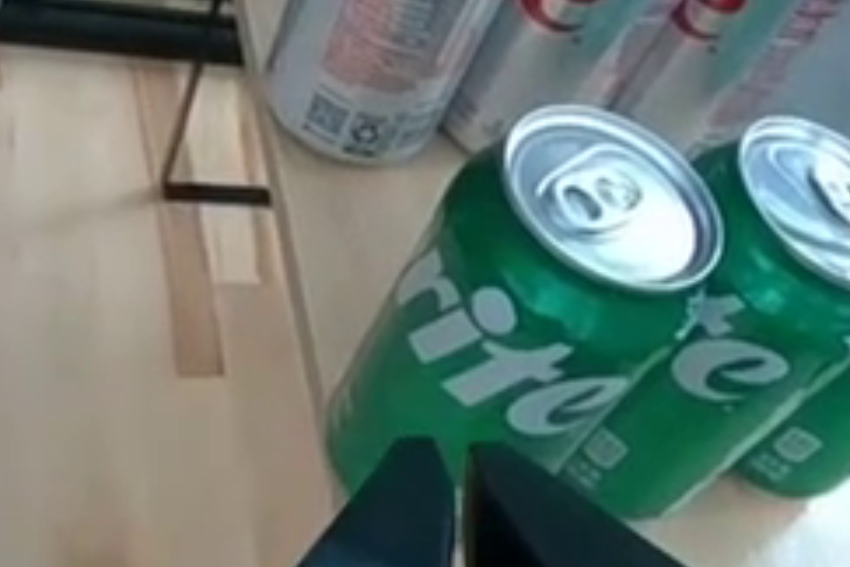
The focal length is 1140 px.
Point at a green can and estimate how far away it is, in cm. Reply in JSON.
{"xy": [568, 250], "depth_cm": 24.1}
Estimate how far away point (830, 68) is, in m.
2.44
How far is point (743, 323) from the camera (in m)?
0.28
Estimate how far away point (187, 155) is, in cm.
58.4
